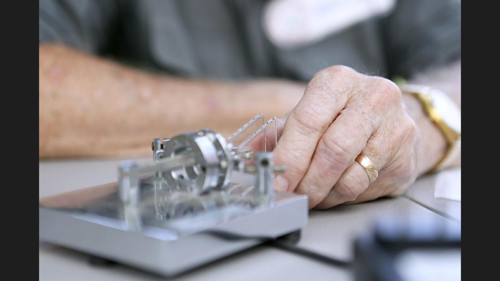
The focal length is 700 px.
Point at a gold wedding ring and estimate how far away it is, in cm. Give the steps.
Location: (367, 166)
Endpoints: (359, 153), (376, 179)
Size in the image = sqrt((376 - 359)**2 + (179 - 153)**2) = 31 px
Physical size ~ 2.0 cm
Depth = focal length * physical size / size in the image = 700 * 2.0 / 31 = 45.2 cm
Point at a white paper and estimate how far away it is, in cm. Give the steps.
Location: (449, 185)
Endpoints: (445, 198), (453, 169)
Size in the image = sqrt((453 - 445)**2 + (198 - 169)**2) = 30 px
Physical size ~ 2.4 cm
Depth = focal length * physical size / size in the image = 700 * 2.4 / 30 = 56.0 cm
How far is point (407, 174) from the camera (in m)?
0.50
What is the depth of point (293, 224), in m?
0.39
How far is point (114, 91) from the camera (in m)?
0.81
